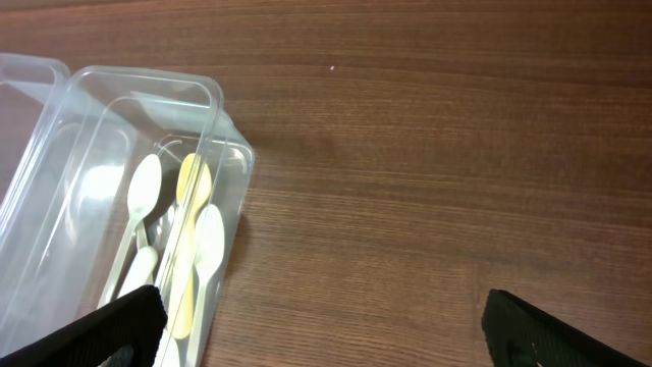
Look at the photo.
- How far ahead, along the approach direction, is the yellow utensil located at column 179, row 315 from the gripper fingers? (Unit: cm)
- 13.0 cm
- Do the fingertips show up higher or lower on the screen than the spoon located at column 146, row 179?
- lower
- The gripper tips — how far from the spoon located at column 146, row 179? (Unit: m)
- 0.266 m
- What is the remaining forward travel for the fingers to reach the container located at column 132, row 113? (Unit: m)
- 0.225 m
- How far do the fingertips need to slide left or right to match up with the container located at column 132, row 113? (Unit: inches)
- left 6.9 in
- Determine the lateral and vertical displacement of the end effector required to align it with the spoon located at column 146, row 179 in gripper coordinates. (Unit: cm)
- left 16.4 cm and down 5.2 cm
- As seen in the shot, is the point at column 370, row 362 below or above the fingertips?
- below
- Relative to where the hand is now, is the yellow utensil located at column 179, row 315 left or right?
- left
